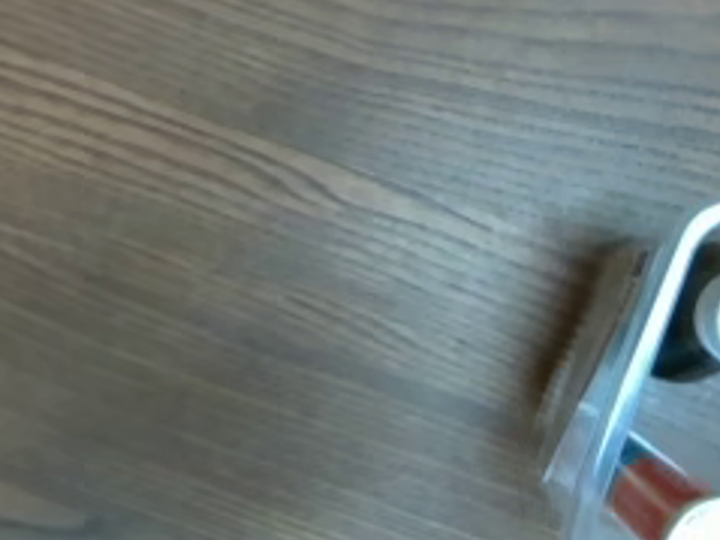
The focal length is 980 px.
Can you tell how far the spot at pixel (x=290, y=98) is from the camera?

~15.1 inches

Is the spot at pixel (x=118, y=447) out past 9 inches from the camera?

yes

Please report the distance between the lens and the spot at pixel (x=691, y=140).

~15.5 inches

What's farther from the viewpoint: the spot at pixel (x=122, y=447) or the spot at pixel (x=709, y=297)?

the spot at pixel (x=122, y=447)

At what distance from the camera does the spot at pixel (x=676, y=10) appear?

~15.4 inches

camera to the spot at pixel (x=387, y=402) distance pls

~15.2 inches

